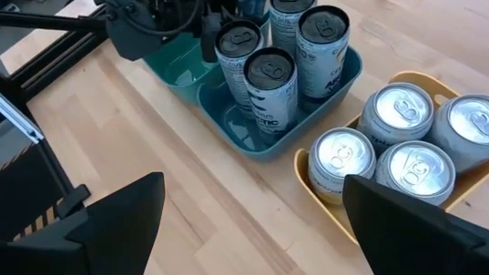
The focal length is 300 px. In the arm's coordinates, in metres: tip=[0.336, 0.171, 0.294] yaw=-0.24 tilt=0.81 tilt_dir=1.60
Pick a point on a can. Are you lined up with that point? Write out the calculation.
Can: pixel (472, 133)
Spot straight below the gripper: (299, 238)
Error right in the image ≈ 0.171 m
Error up in the image ≈ 0.081 m
Image right, in the arm's axes = (cos(yaw), sin(yaw)) = (cos(-0.24), sin(-0.24)) = (0.971, -0.238)
Image up, in the arm's axes = (-sin(yaw), cos(yaw)) = (0.238, 0.971)
Move = error right × image right + error up × image up = 0.171 × (0.971, -0.238) + 0.081 × (0.238, 0.971) = (0.185, 0.038) m
New position = tip + move = (0.336, 0.171) + (0.185, 0.038) = (0.521, 0.209) m
Length of the move = √(0.185² + 0.038²) = 0.189 m
Lined up (within 0.02 m)? 0.189 ≥ 0.02, so no
